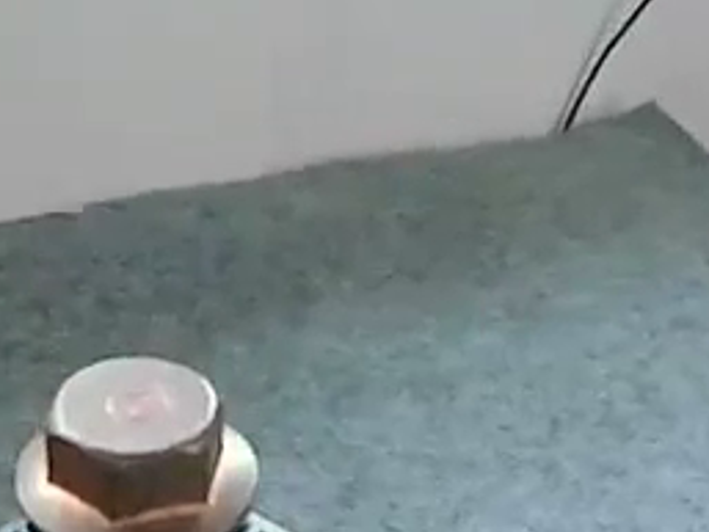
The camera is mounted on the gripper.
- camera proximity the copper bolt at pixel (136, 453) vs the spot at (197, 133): The copper bolt at pixel (136, 453)
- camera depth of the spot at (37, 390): 44 centimetres
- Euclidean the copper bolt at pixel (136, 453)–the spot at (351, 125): 53 centimetres
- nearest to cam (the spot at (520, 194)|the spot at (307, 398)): The spot at (307, 398)
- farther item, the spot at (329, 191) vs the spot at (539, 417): The spot at (329, 191)
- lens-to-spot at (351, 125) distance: 63 centimetres
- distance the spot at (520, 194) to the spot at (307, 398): 23 centimetres
